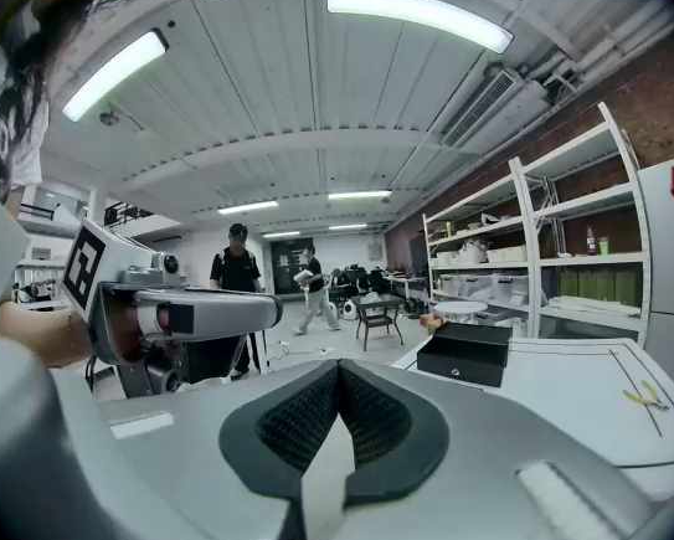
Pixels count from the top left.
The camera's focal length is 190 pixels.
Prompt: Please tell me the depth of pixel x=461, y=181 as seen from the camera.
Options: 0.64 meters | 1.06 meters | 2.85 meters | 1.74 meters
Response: 2.85 meters

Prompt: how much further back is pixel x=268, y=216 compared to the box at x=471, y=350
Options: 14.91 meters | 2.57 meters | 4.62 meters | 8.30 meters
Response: 4.62 meters

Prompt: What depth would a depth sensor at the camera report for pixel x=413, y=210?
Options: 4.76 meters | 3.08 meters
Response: 4.76 meters

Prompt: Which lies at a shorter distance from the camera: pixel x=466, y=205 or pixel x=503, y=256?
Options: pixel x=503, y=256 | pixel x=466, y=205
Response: pixel x=503, y=256

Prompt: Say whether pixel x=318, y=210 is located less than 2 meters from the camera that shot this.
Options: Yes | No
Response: No

